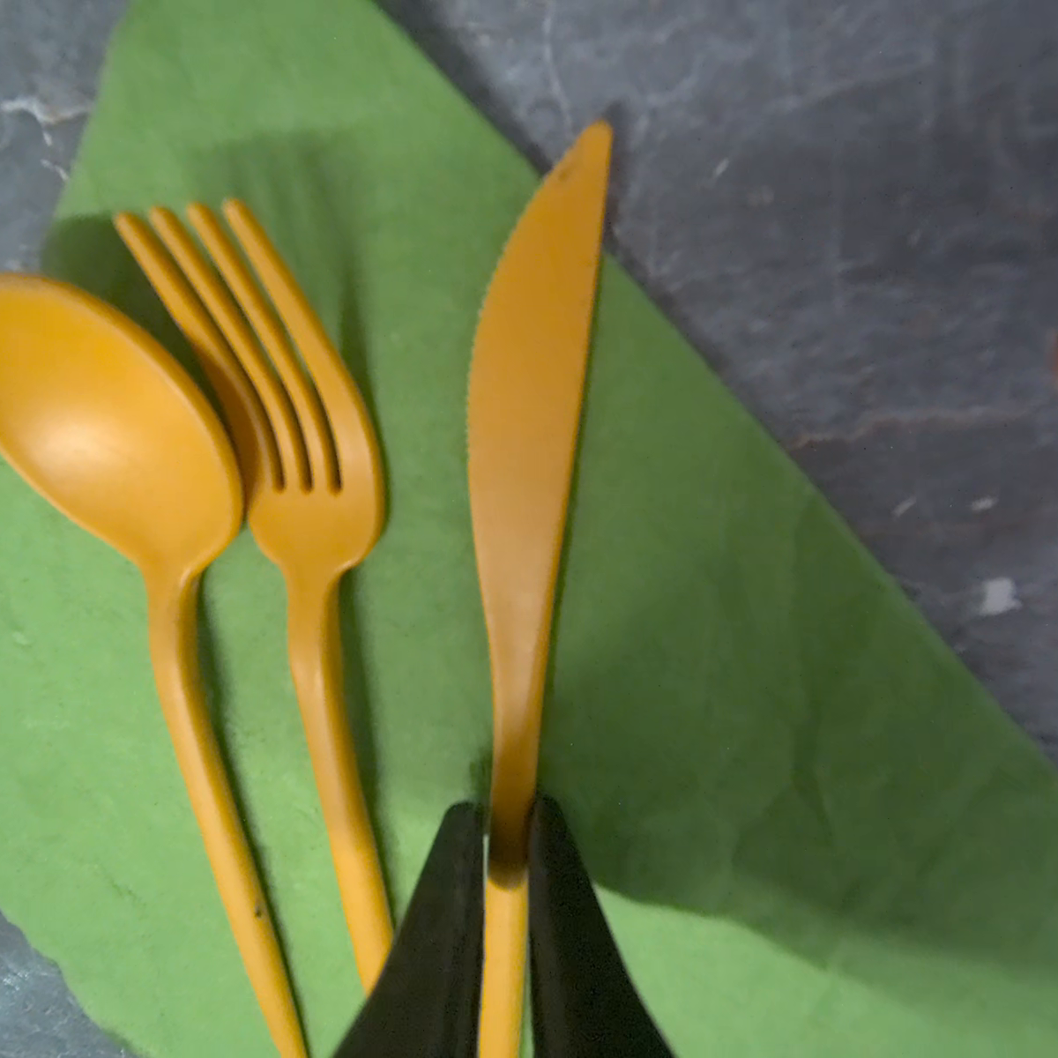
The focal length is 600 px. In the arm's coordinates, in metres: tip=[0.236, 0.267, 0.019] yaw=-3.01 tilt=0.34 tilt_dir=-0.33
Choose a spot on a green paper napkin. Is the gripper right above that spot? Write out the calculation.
Green paper napkin: pixel (865, 883)
Where the gripper would land: (498, 846)
Gap right in the image ≈ 0.051 m
Gap up in the image ≈ 0.006 m (as if seen from straight overhead; perspective puts the point's pixel below the landing spot)
Image right, in the arm's axes = (cos(yaw), sin(yaw)) = (cos(-3.01), sin(-3.01)) = (-0.991, -0.131)
Image up, in the arm's axes = (-sin(yaw), cos(yaw)) = (0.131, -0.991)
Move = gap right · image right + gap up · image up = 0.051 · (-0.991, -0.131) + 0.006 · (0.131, -0.991) = (-0.050, -0.013) m
Goal = tip + move = (0.236, 0.267) + (-0.050, -0.013) = (0.186, 0.254) m
Distance to move = √((-0.050)² + (-0.013)²) = 0.052 m
Lined up (within 0.02 m)? 0.052 ≥ 0.02, so no
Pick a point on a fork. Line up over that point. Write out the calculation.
Fork: pixel (294, 413)
Where the gripper would land: (498, 846)
Gap right in the image ≈ -0.029 m
Gap up in the image ≈ 0.063 m
Image right, in the arm's axes = (cos(yaw), sin(yaw)) = (cos(-3.01), sin(-3.01)) = (-0.991, -0.131)
Image up, in the arm's axes = (-sin(yaw), cos(yaw)) = (0.131, -0.991)
Move = gap right · image right + gap up · image up = -0.029 · (-0.991, -0.131) + 0.063 · (0.131, -0.991) = (0.037, -0.059) m
Goal = tip + move = (0.236, 0.267) + (0.037, -0.059) = (0.273, 0.208) m
Distance to move = √(0.037² + (-0.059)²) = 0.070 m
Lined up to begin with (within 0.02 m)? 0.070 ≥ 0.02, so no
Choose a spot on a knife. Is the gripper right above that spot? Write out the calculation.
Knife: pixel (535, 314)
Where the gripper would land: (498, 846)
Gap right in the image ≈ 0.004 m
Gap up in the image ≈ 0.076 m
Image right, in the arm's axes = (cos(yaw), sin(yaw)) = (cos(-3.01), sin(-3.01)) = (-0.991, -0.131)
Image up, in the arm's axes = (-sin(yaw), cos(yaw)) = (0.131, -0.991)
Move = gap right · image right + gap up · image up = 0.004 · (-0.991, -0.131) + 0.076 · (0.131, -0.991) = (0.006, -0.076) m
Goal = tip + move = (0.236, 0.267) + (0.006, -0.076) = (0.242, 0.191) m
Distance to move = √(0.006² + (-0.076)²) = 0.076 m
Lined up (within 0.02 m)? 0.076 ≥ 0.02, so no
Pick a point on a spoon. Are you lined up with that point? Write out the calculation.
Spoon: pixel (89, 409)
Where the gripper would land: (498, 846)
Gap right in the image ≈ -0.055 m
Gap up in the image ≈ 0.065 m
Image right, in the arm's axes = (cos(yaw), sin(yaw)) = (cos(-3.01), sin(-3.01)) = (-0.991, -0.131)
Image up, in the arm's axes = (-sin(yaw), cos(yaw)) = (0.131, -0.991)
Move = gap right · image right + gap up · image up = -0.055 · (-0.991, -0.131) + 0.065 · (0.131, -0.991) = (0.063, -0.057) m
Goal = tip + move = (0.236, 0.267) + (0.063, -0.057) = (0.299, 0.210) m
Distance to move = √(0.063² + (-0.057)²) = 0.085 m
Lined up (within 0.02 m)? 0.085 ≥ 0.02, so no
